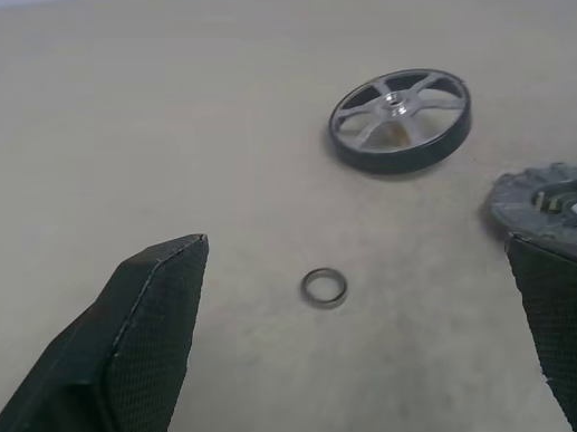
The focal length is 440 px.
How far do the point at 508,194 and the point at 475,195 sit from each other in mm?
15

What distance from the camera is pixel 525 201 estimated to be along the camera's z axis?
0.192 metres

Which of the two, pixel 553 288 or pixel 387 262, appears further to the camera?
pixel 387 262

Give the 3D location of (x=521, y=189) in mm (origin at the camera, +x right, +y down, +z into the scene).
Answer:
(109, -13, 201)

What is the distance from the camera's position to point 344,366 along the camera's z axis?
14.8cm

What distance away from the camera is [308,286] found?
176 mm

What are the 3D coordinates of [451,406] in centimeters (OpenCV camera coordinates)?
(5.0, 5.8, 13.2)

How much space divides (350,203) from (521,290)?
0.400 ft

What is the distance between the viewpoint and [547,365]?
0.083m

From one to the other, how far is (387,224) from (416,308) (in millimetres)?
47

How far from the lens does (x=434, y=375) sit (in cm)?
14.2

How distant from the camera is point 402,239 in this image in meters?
0.190

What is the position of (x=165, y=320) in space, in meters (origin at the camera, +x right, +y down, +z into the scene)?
(-0.021, 0.018, 0.076)

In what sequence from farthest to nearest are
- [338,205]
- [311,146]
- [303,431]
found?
1. [311,146]
2. [338,205]
3. [303,431]

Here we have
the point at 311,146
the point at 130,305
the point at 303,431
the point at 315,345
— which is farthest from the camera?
the point at 311,146

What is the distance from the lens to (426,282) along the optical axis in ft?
0.560

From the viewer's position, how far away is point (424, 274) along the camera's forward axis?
17.4 cm

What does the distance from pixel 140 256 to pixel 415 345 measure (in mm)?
106

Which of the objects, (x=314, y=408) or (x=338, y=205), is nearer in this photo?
(x=314, y=408)

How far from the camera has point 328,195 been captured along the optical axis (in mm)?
217

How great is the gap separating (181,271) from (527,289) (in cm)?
7.0

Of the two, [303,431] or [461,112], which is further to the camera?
[461,112]
